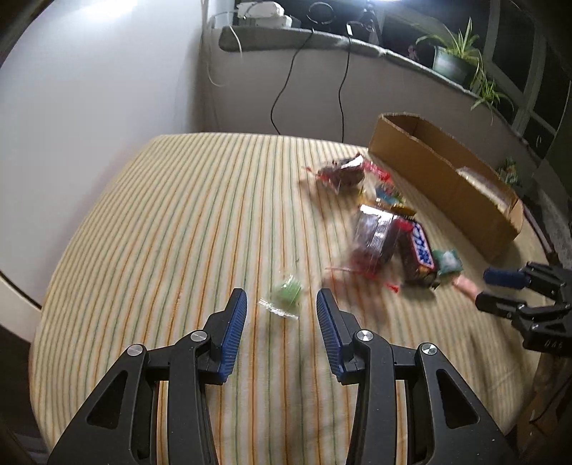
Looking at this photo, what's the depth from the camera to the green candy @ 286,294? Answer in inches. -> It's about 5.6 in away.
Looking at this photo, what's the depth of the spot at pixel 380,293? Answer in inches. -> It's about 6.0 in away.
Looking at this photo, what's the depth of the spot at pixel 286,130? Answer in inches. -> It's about 22.4 in away.
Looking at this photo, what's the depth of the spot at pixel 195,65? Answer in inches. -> It's about 15.3 in away.
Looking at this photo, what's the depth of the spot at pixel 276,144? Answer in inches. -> It's about 10.9 in away.
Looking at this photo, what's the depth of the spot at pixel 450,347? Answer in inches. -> It's about 4.8 in away.
